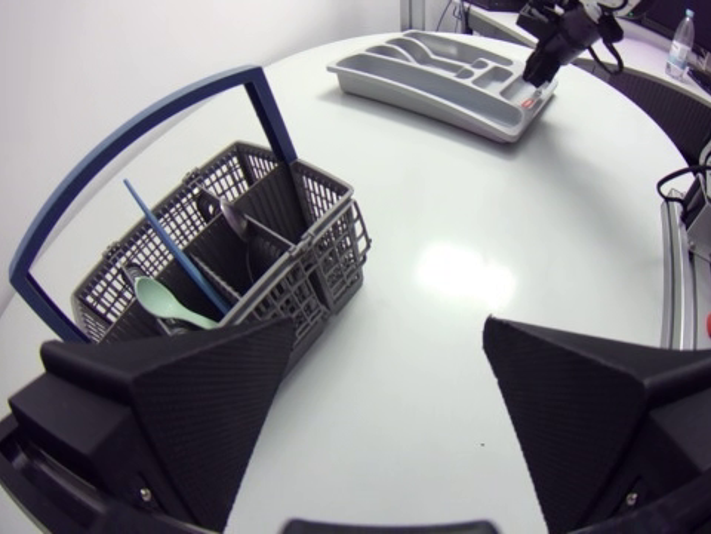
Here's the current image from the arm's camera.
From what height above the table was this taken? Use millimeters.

It's 277 mm up.

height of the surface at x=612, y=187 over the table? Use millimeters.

It's 0 mm up.

